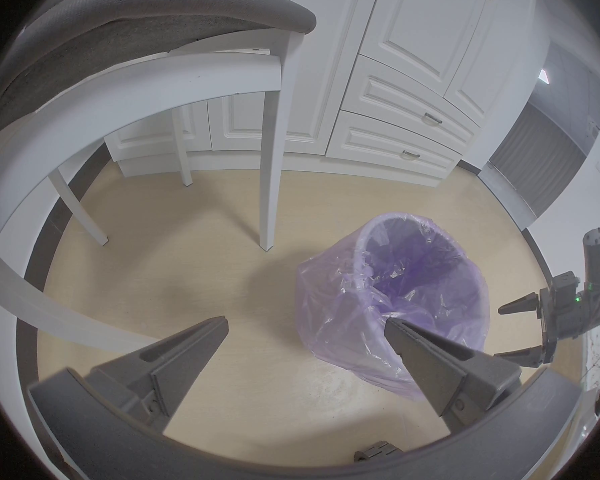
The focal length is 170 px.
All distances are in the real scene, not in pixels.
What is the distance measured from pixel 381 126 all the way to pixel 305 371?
761 mm

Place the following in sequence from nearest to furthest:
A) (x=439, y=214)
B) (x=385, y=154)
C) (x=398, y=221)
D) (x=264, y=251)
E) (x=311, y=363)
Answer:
(x=398, y=221), (x=311, y=363), (x=264, y=251), (x=385, y=154), (x=439, y=214)

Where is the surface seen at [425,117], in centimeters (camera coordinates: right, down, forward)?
(48.0, -47.2, 48.1)

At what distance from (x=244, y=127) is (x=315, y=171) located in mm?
327

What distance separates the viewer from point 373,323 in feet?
0.40

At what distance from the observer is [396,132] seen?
1.781 feet

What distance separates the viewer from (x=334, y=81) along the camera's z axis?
0.38 metres

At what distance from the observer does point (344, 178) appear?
693 mm

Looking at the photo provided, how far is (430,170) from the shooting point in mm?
729

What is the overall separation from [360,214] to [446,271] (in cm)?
38.3

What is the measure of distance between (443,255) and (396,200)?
52.5 cm

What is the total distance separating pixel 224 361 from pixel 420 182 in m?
1.11

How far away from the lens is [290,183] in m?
0.61

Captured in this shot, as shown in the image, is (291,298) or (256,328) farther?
(291,298)

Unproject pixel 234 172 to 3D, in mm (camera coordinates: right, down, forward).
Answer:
(-241, -245, 591)

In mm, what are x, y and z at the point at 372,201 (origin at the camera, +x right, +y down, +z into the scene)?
(286, -152, 642)

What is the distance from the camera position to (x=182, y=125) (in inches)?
16.04

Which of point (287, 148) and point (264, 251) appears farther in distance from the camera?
point (287, 148)

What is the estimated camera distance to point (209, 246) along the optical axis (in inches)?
16.25

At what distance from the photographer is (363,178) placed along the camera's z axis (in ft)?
2.40

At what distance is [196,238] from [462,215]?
1.30 meters

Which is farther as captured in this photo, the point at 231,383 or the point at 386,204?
the point at 386,204

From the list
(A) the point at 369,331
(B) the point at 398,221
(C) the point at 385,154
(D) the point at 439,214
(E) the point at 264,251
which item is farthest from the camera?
(D) the point at 439,214
